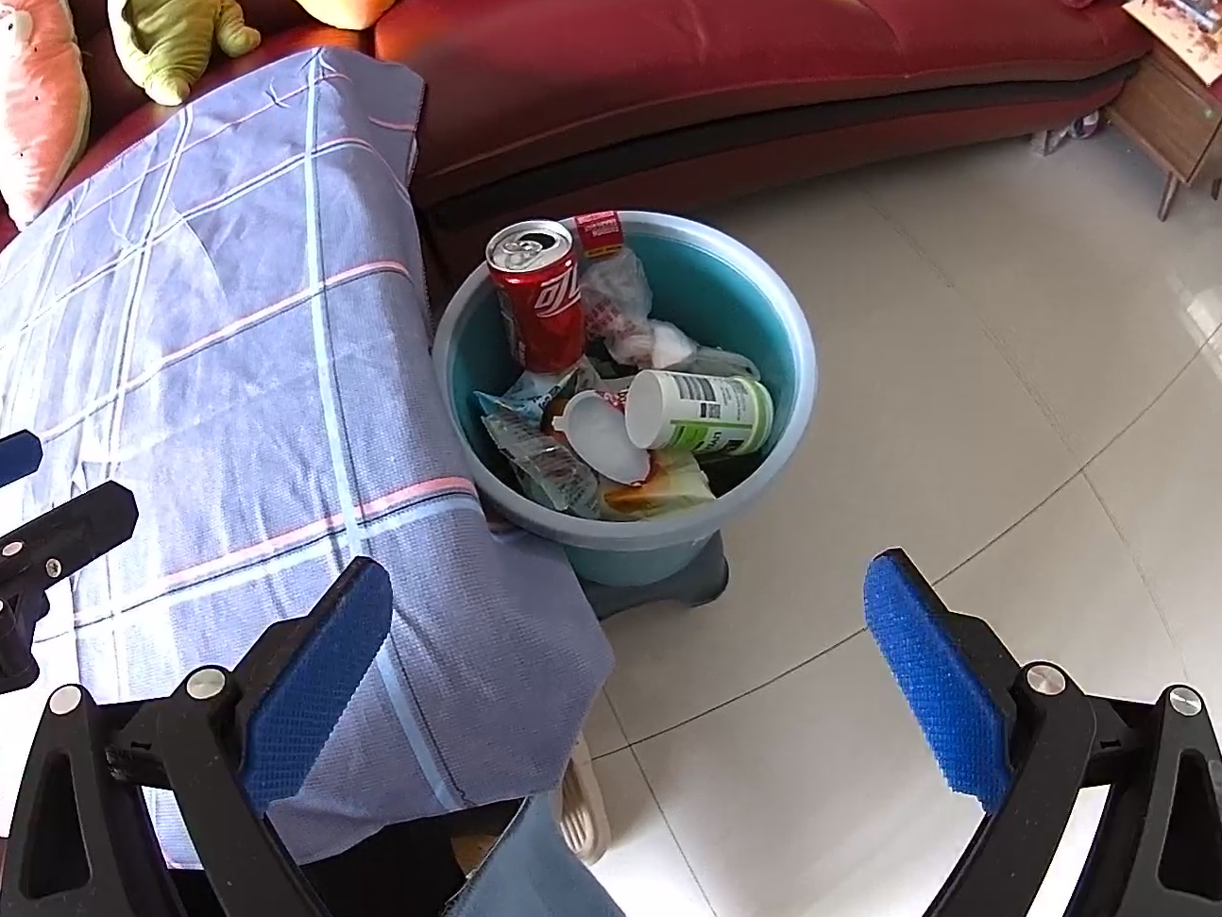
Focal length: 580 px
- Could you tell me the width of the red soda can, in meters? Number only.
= 0.050
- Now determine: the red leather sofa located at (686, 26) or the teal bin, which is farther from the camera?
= red leather sofa
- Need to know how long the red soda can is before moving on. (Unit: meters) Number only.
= 0.104
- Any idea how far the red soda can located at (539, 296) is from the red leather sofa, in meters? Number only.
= 0.482
